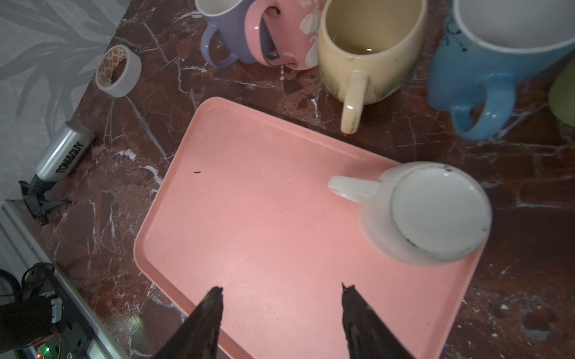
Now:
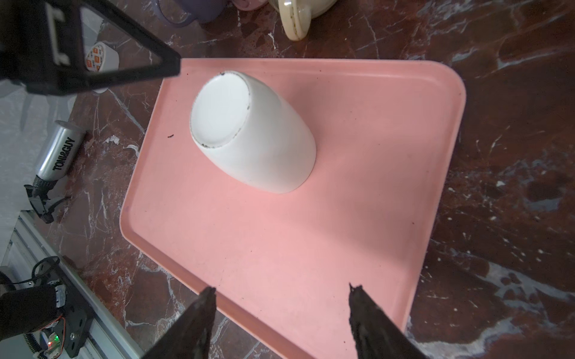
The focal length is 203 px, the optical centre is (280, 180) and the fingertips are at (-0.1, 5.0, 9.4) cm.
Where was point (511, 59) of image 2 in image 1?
[528, 201]
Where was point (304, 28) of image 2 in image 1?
[357, 125]
